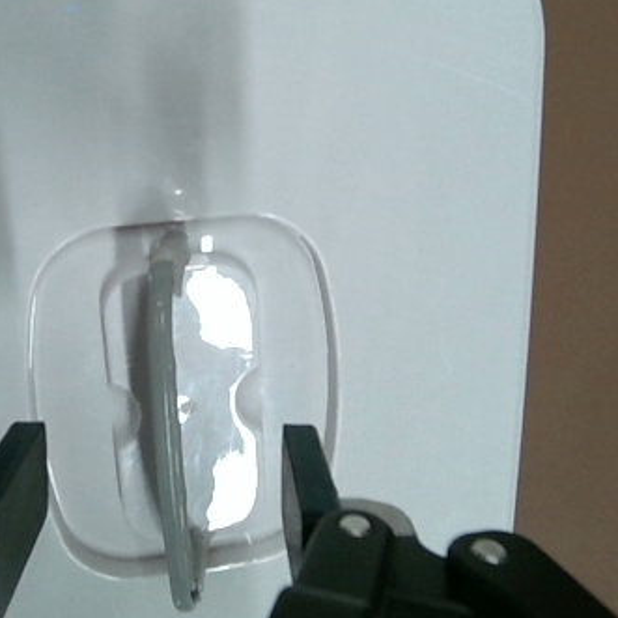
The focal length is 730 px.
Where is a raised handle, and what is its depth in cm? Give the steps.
Location: (168, 409)
Endpoints: (160, 242), (177, 609)
Span in pixels = sqrt((177 - 160)**2 + (609 - 242)**2) = 367 px
Physical span ~ 10.9 cm
Depth = focal length * physical span / span in pixels = 730 * 10.9 / 367 = 21.7 cm
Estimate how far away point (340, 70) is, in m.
0.21
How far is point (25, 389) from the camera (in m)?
0.22
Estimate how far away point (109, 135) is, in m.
0.20
